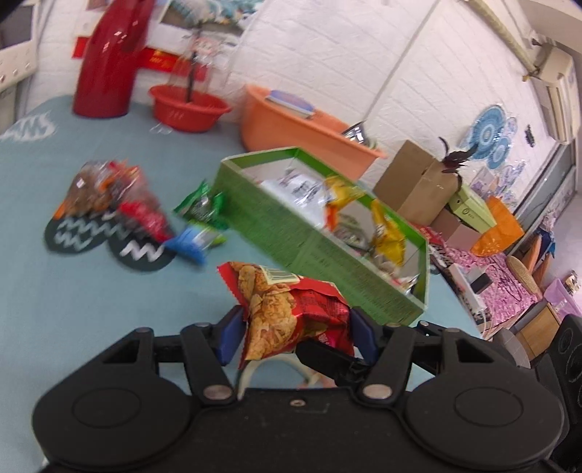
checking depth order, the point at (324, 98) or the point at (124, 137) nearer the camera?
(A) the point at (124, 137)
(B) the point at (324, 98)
A
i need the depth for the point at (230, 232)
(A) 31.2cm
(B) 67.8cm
A
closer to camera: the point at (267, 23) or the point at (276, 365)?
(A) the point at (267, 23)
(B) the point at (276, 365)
B
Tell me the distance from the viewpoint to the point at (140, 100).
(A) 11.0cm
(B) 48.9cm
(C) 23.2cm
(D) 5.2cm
B
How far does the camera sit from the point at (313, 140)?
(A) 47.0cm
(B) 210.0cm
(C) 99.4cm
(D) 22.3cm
A
